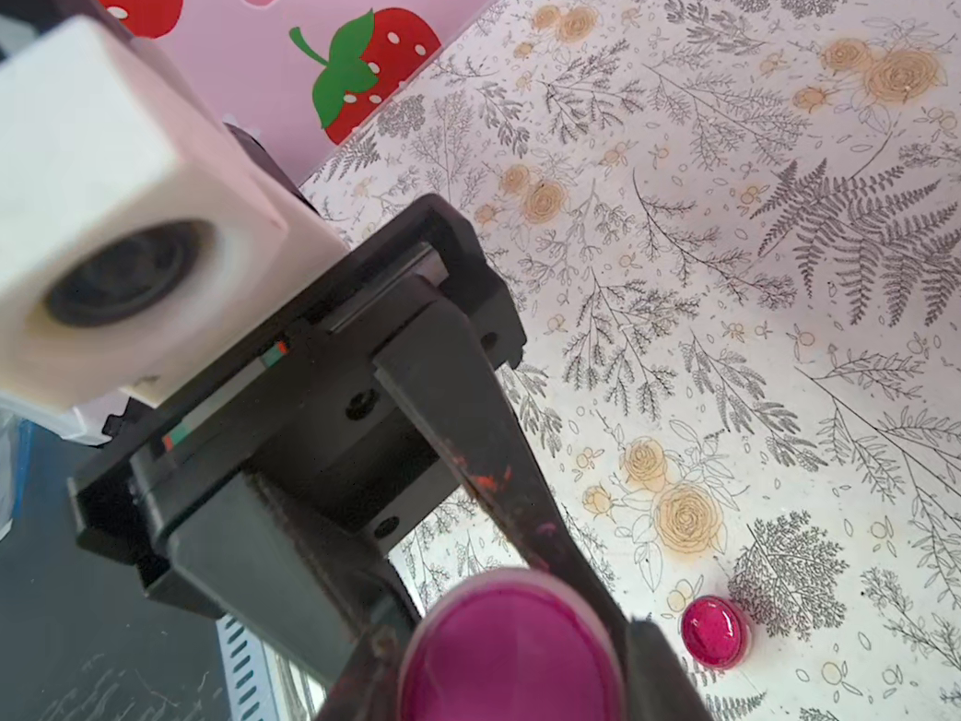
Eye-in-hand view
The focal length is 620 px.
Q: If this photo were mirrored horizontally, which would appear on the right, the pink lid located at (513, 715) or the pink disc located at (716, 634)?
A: The pink lid.
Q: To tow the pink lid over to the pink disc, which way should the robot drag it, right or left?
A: Right.
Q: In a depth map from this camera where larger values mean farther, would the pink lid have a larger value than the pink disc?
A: No.
